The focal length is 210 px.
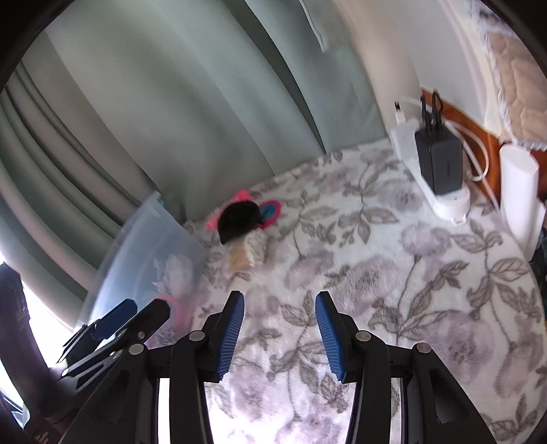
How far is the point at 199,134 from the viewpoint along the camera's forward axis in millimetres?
345

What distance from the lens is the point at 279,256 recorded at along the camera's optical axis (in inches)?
11.72

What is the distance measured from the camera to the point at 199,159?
0.387 m

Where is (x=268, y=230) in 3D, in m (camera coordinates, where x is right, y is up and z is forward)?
(-0.013, 0.016, 0.347)

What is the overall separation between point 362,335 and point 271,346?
0.550 ft

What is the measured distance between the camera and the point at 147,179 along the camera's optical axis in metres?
0.427

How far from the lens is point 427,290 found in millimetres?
157

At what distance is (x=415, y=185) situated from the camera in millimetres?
232

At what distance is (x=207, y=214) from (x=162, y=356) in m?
0.492

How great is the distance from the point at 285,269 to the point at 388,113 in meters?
0.340

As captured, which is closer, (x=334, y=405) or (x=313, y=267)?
(x=334, y=405)

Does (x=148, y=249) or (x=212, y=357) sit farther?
(x=148, y=249)

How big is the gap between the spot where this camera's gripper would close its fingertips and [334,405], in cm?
12.3

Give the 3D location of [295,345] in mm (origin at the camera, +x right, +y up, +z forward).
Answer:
(20, -112, 202)

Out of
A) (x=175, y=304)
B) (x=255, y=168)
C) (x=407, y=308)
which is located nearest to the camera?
(x=407, y=308)

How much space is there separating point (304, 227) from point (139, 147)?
37.5 cm

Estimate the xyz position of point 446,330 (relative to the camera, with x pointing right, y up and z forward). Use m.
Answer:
(0.147, -0.078, 0.125)

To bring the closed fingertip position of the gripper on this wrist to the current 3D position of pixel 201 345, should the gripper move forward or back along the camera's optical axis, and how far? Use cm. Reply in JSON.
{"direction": "back", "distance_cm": 5.8}

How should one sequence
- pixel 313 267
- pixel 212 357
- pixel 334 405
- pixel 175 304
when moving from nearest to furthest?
pixel 212 357 < pixel 334 405 < pixel 313 267 < pixel 175 304

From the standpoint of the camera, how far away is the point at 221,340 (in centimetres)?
7.6

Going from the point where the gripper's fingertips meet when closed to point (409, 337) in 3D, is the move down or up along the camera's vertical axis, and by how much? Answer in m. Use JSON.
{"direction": "down", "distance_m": 0.049}

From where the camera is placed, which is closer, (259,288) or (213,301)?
(259,288)

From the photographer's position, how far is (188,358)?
6.2 cm

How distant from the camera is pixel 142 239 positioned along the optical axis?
0.881 feet

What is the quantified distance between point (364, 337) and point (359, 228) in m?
0.196

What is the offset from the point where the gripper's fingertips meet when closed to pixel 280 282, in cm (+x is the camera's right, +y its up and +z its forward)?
(0.4, -1.8, 13.8)

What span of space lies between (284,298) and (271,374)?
9.4 centimetres
